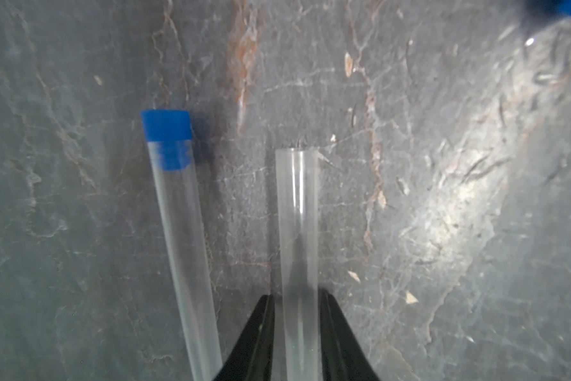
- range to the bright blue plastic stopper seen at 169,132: 78 millimetres
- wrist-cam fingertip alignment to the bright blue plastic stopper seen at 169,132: left by 46 millimetres; up by 69 millimetres
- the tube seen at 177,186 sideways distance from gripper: left by 50 millimetres
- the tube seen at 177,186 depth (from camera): 91 millimetres
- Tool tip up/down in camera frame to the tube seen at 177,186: up
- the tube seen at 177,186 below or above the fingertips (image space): above
